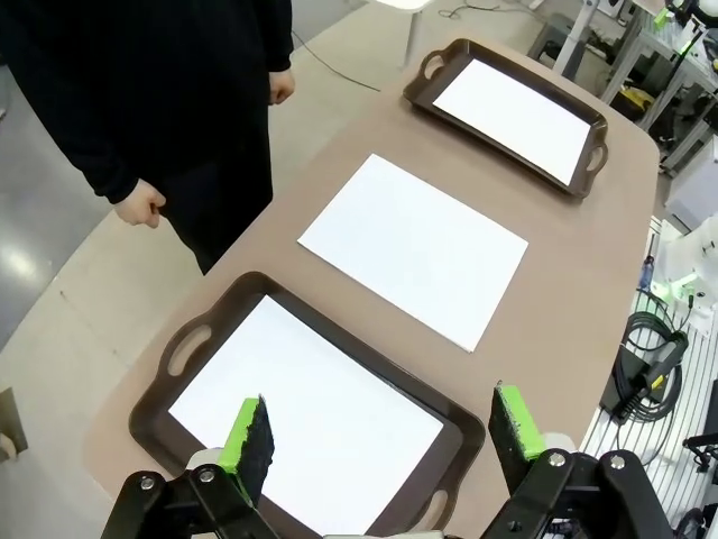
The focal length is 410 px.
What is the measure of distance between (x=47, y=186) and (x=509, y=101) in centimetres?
215.3

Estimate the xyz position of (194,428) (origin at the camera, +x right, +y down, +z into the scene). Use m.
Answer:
(-0.211, 0.205, 0.474)

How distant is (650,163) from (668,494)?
2.416ft

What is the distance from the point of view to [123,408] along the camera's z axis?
0.48 metres

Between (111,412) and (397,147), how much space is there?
620 millimetres

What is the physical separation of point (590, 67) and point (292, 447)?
2865 mm

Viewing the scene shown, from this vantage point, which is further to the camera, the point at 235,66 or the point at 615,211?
the point at 615,211

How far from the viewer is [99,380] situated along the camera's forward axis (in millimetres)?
1314

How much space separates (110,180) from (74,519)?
1379mm

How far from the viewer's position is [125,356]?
1.36 m

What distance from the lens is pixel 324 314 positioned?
52.2 cm

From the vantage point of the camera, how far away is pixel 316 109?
189.6 cm

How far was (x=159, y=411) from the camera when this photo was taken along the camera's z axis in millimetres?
478

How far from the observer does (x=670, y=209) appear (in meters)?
1.79

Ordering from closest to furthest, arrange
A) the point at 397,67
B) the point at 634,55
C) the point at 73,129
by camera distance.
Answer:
the point at 73,129 < the point at 634,55 < the point at 397,67

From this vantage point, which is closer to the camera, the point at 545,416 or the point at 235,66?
the point at 545,416

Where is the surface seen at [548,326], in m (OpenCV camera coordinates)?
(0.291, 0.083, 0.563)

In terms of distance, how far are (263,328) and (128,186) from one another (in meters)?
0.38

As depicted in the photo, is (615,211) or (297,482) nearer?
(297,482)

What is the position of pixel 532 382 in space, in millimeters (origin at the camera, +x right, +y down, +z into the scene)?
(252, 158, 527)

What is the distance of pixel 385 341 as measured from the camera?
540 millimetres

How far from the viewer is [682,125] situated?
1.83 m

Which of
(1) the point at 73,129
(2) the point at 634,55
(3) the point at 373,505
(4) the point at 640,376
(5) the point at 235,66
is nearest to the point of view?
(3) the point at 373,505
